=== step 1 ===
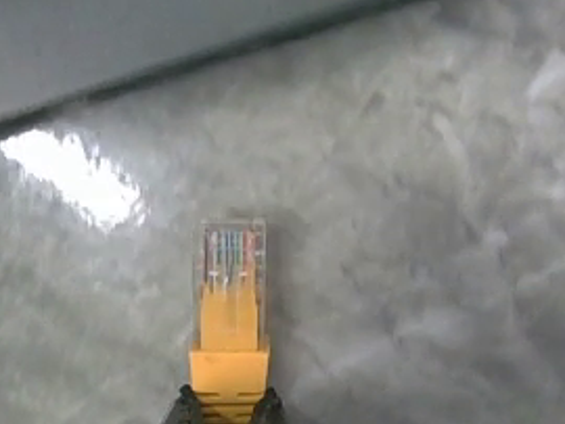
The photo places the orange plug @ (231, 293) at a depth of 131 mm.
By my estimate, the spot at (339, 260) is 144 mm from the camera.
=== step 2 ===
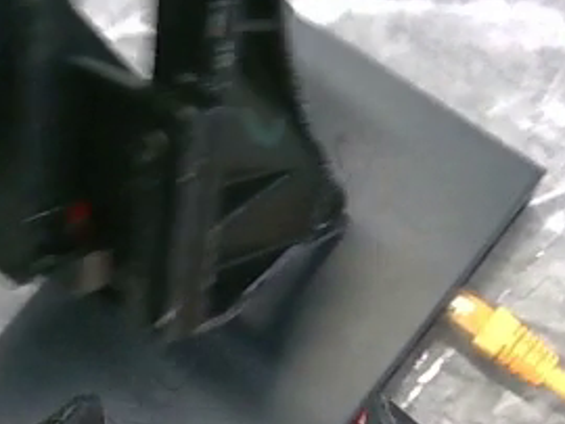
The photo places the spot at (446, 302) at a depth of 231 mm.
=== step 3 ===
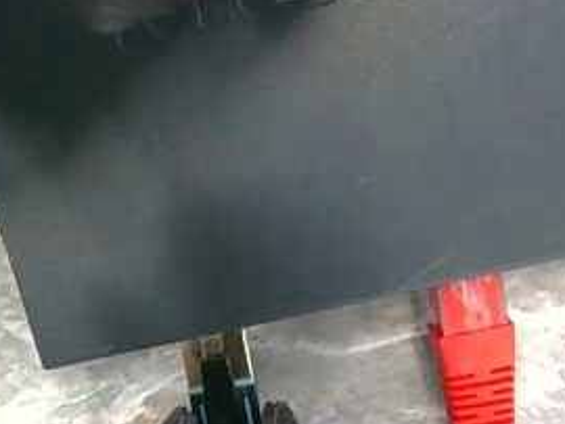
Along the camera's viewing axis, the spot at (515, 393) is 158 mm out.
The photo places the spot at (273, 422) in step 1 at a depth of 127 mm.
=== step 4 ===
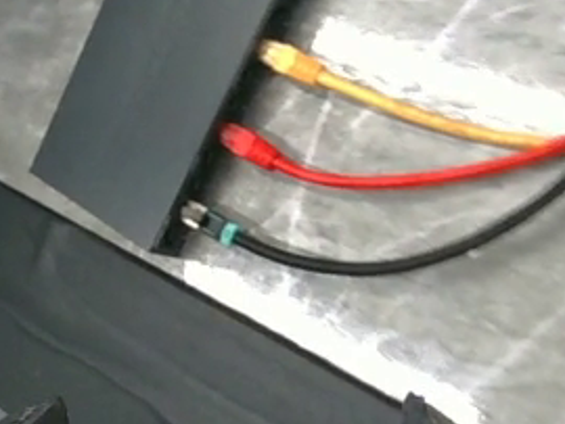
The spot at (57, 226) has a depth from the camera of 474 mm.
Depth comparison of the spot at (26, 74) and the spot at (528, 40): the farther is the spot at (26, 74).
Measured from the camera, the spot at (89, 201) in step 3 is 122 mm away.
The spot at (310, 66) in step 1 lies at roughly 139 mm from the camera.
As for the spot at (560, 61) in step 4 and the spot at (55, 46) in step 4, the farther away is the spot at (55, 46) in step 4.
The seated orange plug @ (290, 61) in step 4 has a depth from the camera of 397 mm.
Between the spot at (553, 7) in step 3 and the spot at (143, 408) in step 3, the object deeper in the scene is the spot at (143, 408) in step 3.
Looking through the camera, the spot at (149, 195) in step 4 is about 415 mm away.
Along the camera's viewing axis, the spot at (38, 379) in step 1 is 149 mm out.
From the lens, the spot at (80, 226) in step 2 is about 174 mm away.
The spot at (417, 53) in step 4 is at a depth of 386 mm.
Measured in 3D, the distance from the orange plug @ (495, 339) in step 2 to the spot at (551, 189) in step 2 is 60 mm.
